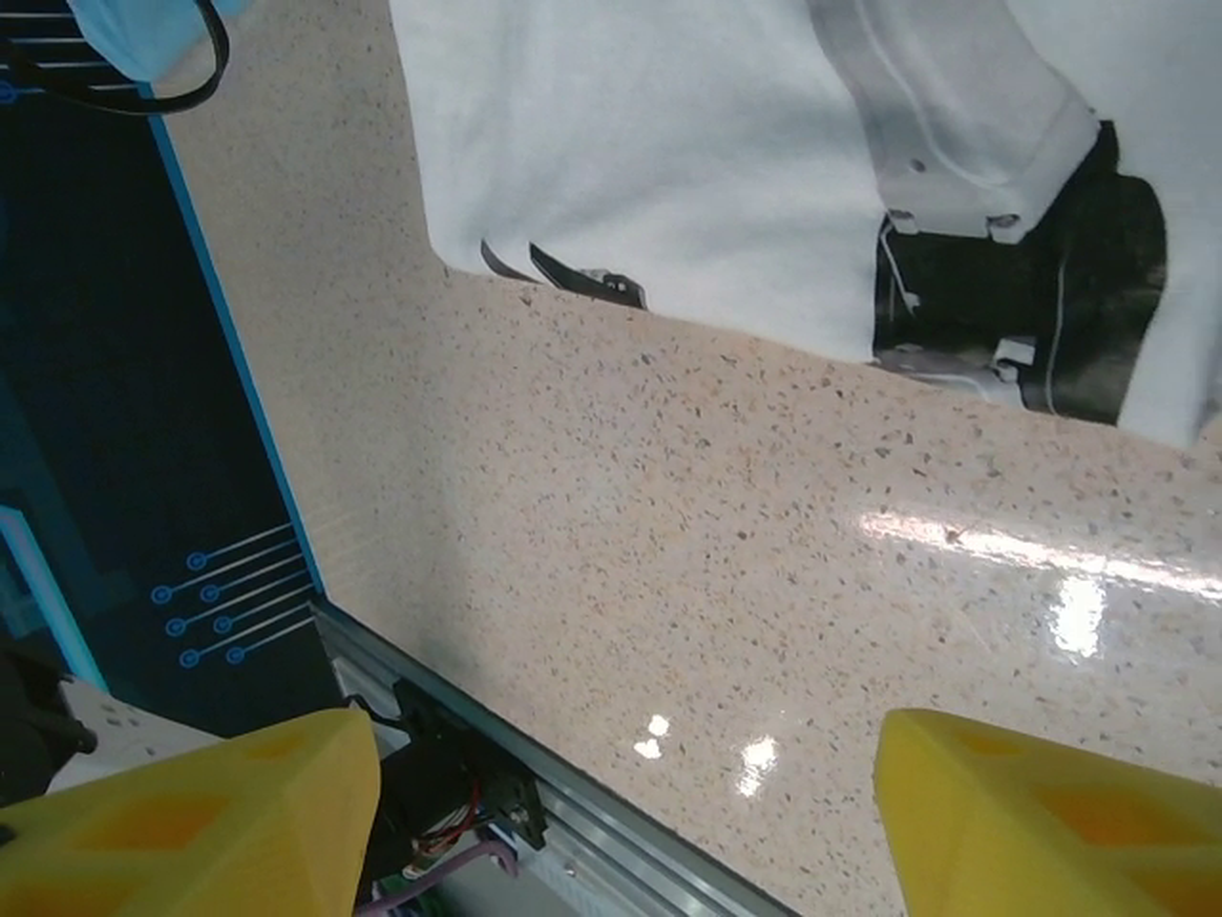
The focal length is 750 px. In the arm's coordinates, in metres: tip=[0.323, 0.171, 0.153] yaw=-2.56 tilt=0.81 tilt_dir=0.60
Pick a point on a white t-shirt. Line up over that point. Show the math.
White t-shirt: at (671, 155)
Where the gripper would land: (1051, 418)
Offset right in the image ≈ -0.117 m
Offset up in the image ≈ 0.053 m
Image right, in the arm's axes = (cos(yaw), sin(yaw)) = (cos(-2.56), sin(-2.56)) = (-0.836, -0.549)
Image up, in the arm's axes = (-sin(yaw), cos(yaw)) = (0.549, -0.836)
Move = offset right * image right + offset up * image up = -0.117 * (-0.836, -0.549) + 0.053 * (0.549, -0.836) = (0.127, 0.020) m
Target = tip + move = (0.323, 0.171) + (0.127, 0.020) = (0.450, 0.191) m
Length of the move = sqrt(0.127^2 + 0.020^2) = 0.129 m
Lined up already (within 0.02 m)? 0.129 >= 0.02, so no
